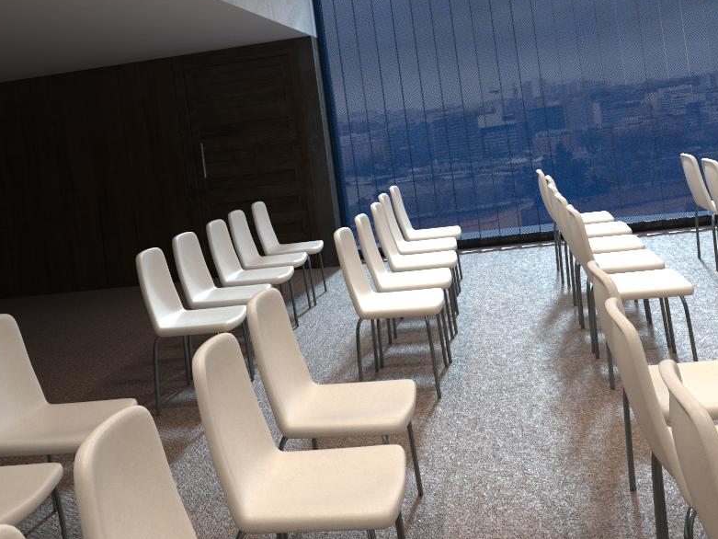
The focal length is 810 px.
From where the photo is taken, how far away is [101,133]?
877cm

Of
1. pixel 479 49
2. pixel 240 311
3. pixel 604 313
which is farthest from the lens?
pixel 479 49

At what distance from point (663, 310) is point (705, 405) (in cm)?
217

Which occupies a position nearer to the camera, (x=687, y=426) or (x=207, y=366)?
(x=687, y=426)

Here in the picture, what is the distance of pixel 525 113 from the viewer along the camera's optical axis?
8242 millimetres

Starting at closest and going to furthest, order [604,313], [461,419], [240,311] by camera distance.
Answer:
[604,313], [461,419], [240,311]

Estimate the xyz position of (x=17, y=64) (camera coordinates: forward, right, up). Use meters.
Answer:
(7.46, -3.29, 1.94)

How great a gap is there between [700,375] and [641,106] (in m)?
5.72

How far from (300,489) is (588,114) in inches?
258

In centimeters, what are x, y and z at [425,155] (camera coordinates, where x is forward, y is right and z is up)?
(851, 70, 120)

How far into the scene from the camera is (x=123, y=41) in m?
6.82

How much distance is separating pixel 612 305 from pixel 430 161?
6286 mm

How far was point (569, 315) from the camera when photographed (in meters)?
5.68

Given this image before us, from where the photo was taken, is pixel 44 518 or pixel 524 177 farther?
pixel 524 177

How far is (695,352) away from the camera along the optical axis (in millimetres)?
4172

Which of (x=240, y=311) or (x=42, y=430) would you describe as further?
(x=240, y=311)

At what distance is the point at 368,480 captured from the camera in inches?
98.9

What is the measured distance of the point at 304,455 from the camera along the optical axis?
8.84 ft

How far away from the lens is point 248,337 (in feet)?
17.1

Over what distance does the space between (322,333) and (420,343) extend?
0.88 meters

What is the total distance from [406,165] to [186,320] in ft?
13.8

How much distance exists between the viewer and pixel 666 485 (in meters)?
3.26

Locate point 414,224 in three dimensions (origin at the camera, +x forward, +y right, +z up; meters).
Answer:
(8.68, 0.59, 0.48)
